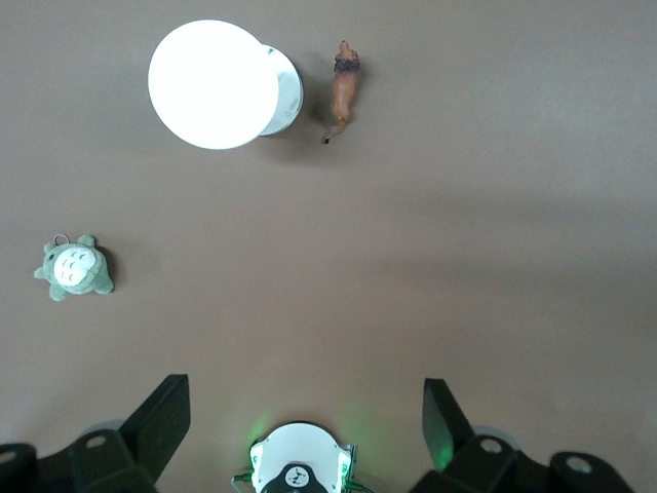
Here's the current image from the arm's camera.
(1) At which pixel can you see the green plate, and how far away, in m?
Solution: I can't find the green plate in this picture.
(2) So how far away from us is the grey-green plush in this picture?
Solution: 0.588m
